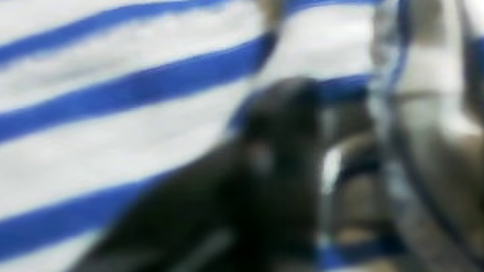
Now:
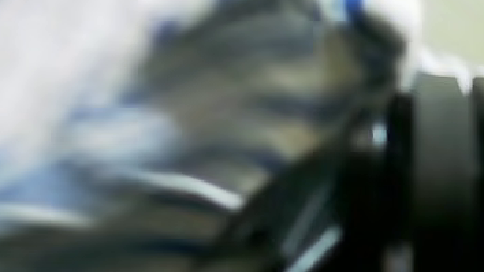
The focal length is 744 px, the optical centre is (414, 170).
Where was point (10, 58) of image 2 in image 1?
out of view
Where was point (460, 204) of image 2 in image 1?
on the gripper
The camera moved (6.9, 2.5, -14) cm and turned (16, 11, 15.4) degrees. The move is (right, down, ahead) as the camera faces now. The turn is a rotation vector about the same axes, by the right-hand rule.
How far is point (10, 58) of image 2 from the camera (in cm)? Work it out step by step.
Match in image 1: out of view, so can't triangulate
Depth by eye ≈ 28.9 cm
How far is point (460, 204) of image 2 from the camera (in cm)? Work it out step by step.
Match in image 1: it moves with the camera, so can't triangulate
Depth by eye ≈ 9.8 cm
